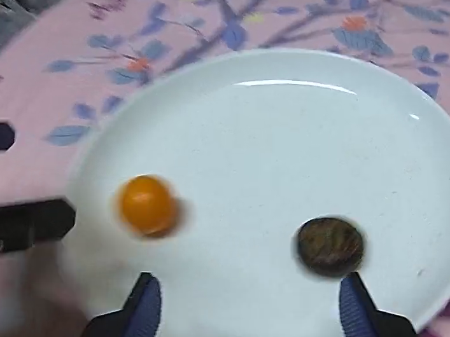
6 cm of clearance, enough for the small orange fruit at (147, 205)?
A: Yes
B: No
A
How wide is the dark brown wrinkled fruit at (330, 247) from the gripper's point of view?
A: 2.4 cm
B: 1.1 cm
C: 1.6 cm
D: 3.7 cm
D
What's the distance to the white plate at (281, 67) from the camera position?
A: 127.9 cm
B: 63.1 cm
C: 31.1 cm
D: 15.3 cm
C
Checking: how far is the small orange fruit at (147, 205) from my camera right now?
A: 21.6 cm
B: 42.3 cm
C: 162.8 cm
D: 83.0 cm
A
